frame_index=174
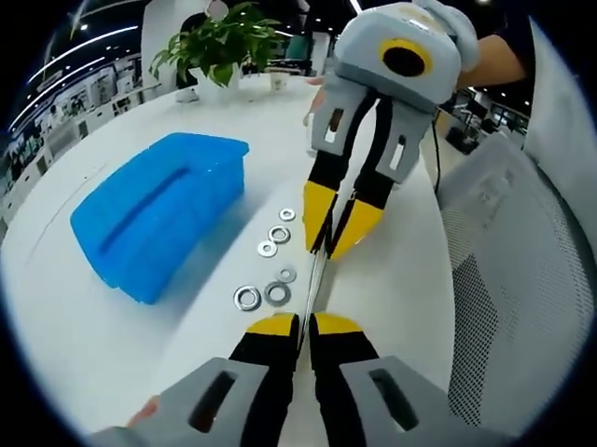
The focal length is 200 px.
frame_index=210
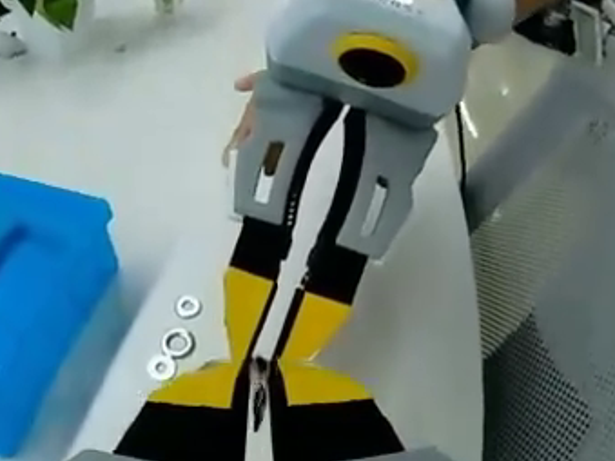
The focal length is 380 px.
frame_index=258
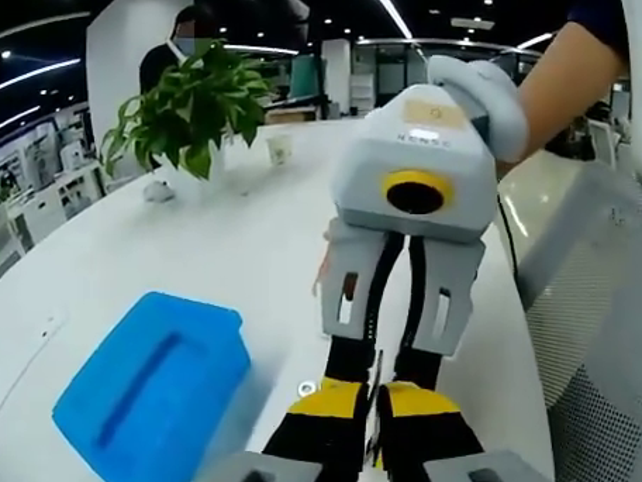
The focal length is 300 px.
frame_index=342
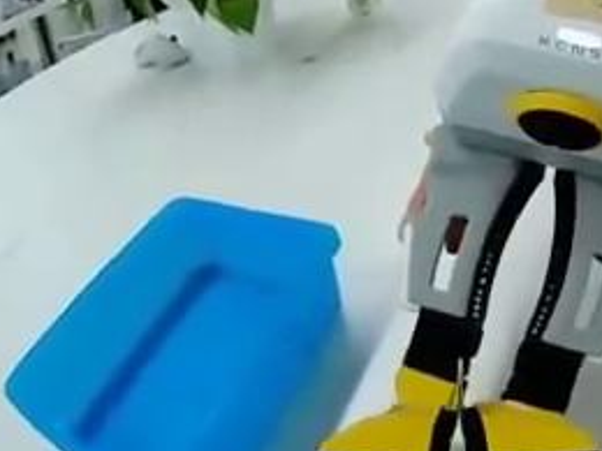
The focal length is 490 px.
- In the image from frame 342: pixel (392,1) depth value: 0.869 m
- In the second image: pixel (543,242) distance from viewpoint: 0.246 m
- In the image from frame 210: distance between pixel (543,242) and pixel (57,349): 0.325 m
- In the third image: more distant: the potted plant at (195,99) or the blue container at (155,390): the potted plant
